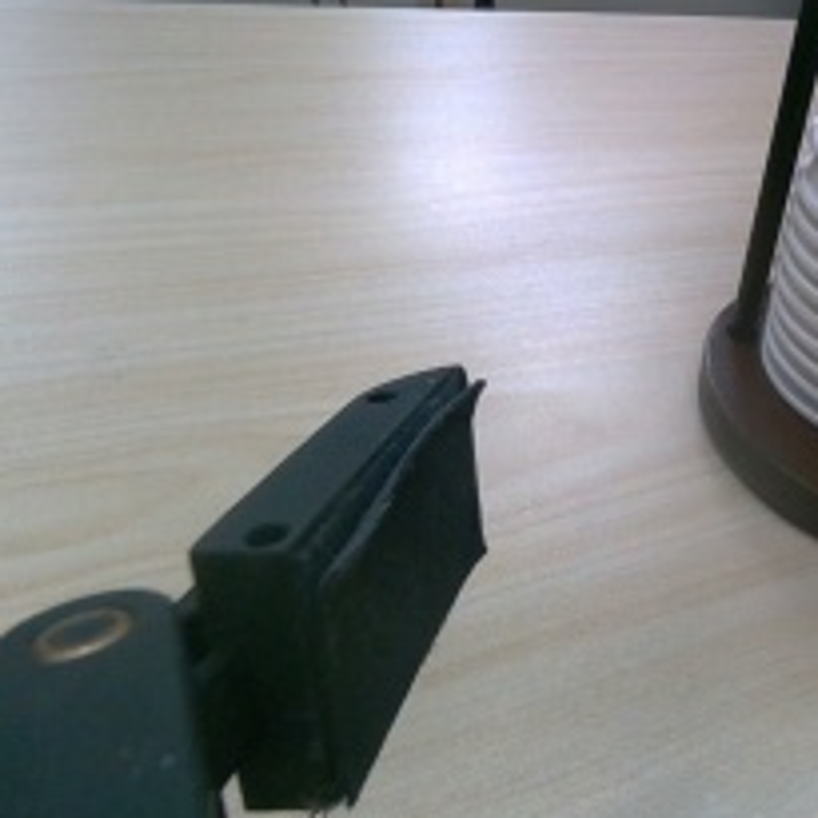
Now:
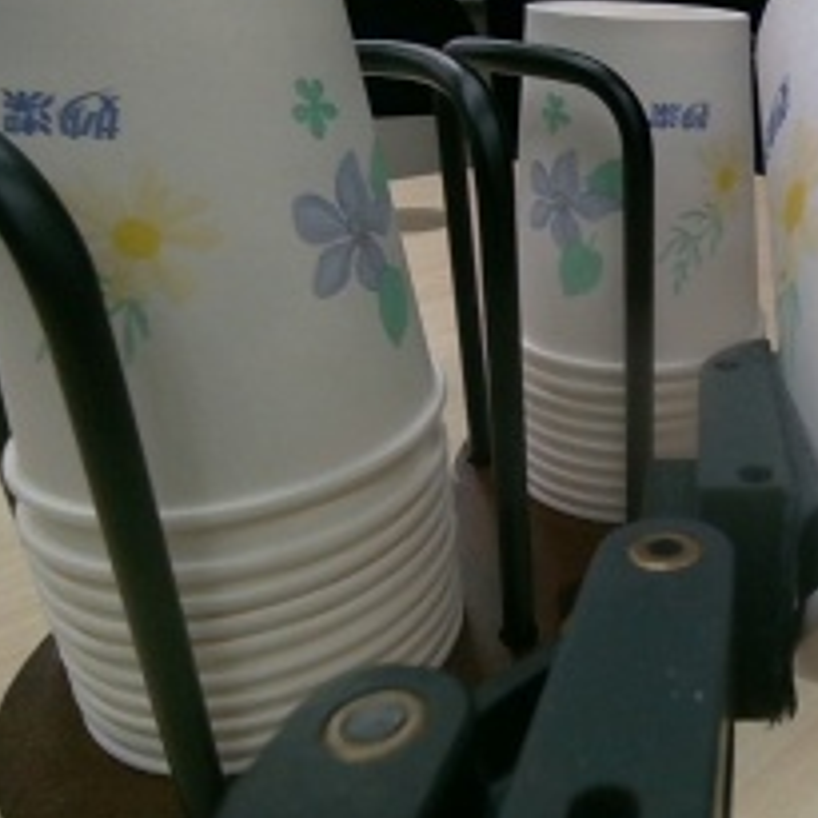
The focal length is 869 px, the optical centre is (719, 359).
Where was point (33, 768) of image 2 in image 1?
[742, 407]
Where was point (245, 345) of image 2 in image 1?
out of view
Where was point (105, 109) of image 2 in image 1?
out of view
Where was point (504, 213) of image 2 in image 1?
out of view
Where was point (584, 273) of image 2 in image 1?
out of view
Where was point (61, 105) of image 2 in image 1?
out of view
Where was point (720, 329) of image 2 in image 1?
out of view
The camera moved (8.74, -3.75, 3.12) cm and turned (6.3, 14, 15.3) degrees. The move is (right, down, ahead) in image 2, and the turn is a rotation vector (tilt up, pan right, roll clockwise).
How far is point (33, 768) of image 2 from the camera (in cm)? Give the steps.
Match in image 1: (742, 407)
Lens distortion: small
Without the rotation = (742, 407) rotated by (-6.3, -14, -15.3) degrees = (554, 526)
Parallax in x = 554 - 33 = 521 px
Pixels from centre = 554 - 719 = -165 px
Depth = (focal length × move right - pixels from centre × move ahead) / parallax = (869 × 8.74 - (-165) × 3.12) / 521 = (7595.06 - (-514.8)) / 521 = 8109.86 / 521 = 15.6 cm
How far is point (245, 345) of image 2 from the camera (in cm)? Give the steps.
Match in image 1: out of view, so can't triangulate
Depth ≈ 12.8 cm
